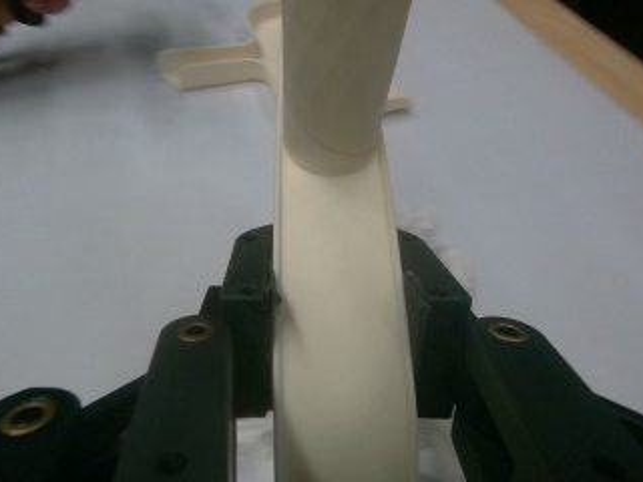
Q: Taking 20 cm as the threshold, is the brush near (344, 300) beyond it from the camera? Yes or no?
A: No
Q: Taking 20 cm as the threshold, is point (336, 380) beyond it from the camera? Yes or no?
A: No
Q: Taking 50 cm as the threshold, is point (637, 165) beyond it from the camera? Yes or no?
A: No
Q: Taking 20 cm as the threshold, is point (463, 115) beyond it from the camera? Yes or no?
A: Yes
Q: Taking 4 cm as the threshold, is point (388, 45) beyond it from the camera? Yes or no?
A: Yes
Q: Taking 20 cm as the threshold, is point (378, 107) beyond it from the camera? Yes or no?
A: No
